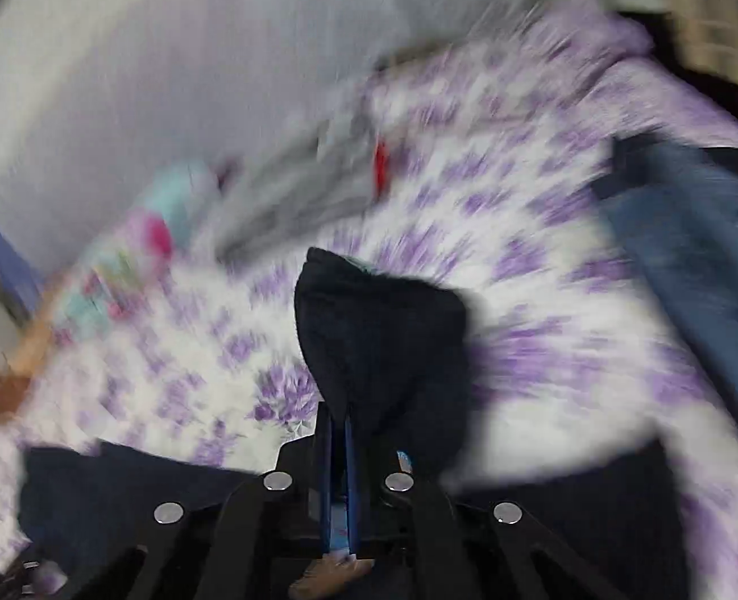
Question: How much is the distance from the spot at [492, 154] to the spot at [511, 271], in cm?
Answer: 25.0 centimeters.

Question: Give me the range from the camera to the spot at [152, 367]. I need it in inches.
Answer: 16.2 inches.

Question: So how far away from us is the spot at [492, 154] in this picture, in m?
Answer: 0.436 meters.

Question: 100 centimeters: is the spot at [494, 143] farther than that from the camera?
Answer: Nope.

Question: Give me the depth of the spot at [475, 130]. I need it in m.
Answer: 0.488 meters.

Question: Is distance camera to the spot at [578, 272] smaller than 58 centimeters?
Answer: Yep.

